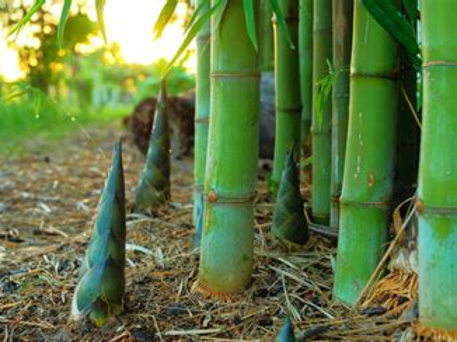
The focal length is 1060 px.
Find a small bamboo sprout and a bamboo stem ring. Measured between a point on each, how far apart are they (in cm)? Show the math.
Small bamboo sprout: pixel (104, 254), depth ≈ 182.8 cm
Bamboo stem ring: pixel (230, 199), depth ≈ 183.1 cm
Difference in the image plane ≈ 23.7 cm
Depth difference = 183.1 - 182.8 = 0.3 cm
Straight-line distance = √(difference in the image plane² + depth difference²) = √(23.7² + 0.3²) = 23.7 cm
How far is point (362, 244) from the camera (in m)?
1.78
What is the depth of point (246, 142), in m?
1.82
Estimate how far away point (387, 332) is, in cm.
171.4
